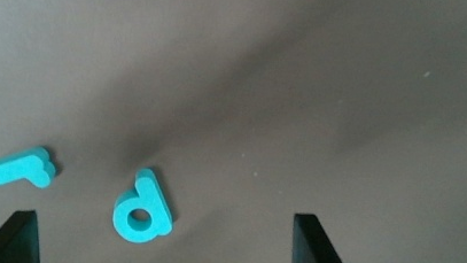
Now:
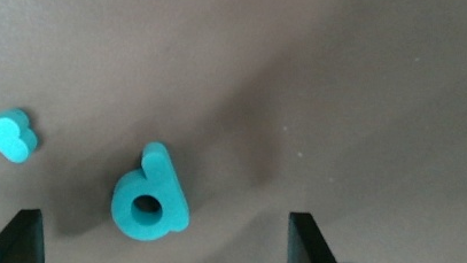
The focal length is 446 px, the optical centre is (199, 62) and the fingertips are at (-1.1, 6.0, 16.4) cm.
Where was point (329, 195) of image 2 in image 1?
[279, 204]
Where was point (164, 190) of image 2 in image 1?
[152, 203]
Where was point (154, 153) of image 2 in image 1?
[144, 176]
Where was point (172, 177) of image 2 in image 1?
[158, 194]
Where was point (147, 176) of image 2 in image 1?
[139, 194]
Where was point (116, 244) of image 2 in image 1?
[117, 247]
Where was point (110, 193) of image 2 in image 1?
[112, 208]
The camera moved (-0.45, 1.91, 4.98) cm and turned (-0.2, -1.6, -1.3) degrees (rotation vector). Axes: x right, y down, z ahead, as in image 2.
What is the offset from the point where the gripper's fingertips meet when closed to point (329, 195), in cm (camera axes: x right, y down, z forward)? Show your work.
Match in image 1: (279, 204)
Lens distortion: small
Without the rotation = (279, 204) rotated by (0.2, 1.6, 1.3) degrees = (289, 205)
Shift in x = 289 - 329 = -40 px
Pixels from centre = 289 - 199 = 90 px
Depth = (focal length · move right - pixels from centre · move ahead) / shift = (446 · (-0.45) - 90 · 4.98) / (-40) = (-200.7 - 448.2) / (-40) = -648.9 / (-40) = 16.2 cm
Right of the camera = (x - centre x) · depth / focal length = (329 - 199) · 16.2 / 446 = 4.7 cm
Down from the camera = (y - centre y) · depth / focal length = (195 - 62) · 16.2 / 446 = 4.8 cm
Offset = (right, down, depth) - fingertips = (4.7, 4.8, 16.2) - (-1.1, 6.0, 16.4) = (5.8, -1.2, -0.2) cm
Is that point where the fingertips would close? no
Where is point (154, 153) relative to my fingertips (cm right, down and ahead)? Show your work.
Match in image 1: (144, 176)
Lens distortion: small
Without the rotation = (144, 176) rotated by (0.2, 1.6, 1.3) degrees = (154, 173)
Shift in y = 173 - 153 = 20 px
Pixels from centre = 173 - 62 = 111 px
Depth = (focal length · move down - pixels from centre · move ahead) / shift = (446 · 1.91 - 111 · 4.98) / 20 = (851.86 - 552.78) / 20 = 299.08 / 20 = 15.0 cm
Right of the camera = (x - centre x) · depth / focal length = (154 - 199) · 15.0 / 446 = -1.5 cm
Down from the camera = (y - centre y) · depth / focal length = (153 - 62) · 15.0 / 446 = 3.1 cm
Offset = (right, down, depth) - fingertips = (-1.5, 3.1, 15.0) - (-1.1, 6.0, 16.4) = (-0.4, -2.9, -1.4) cm
Is that point where the fingertips would close? no
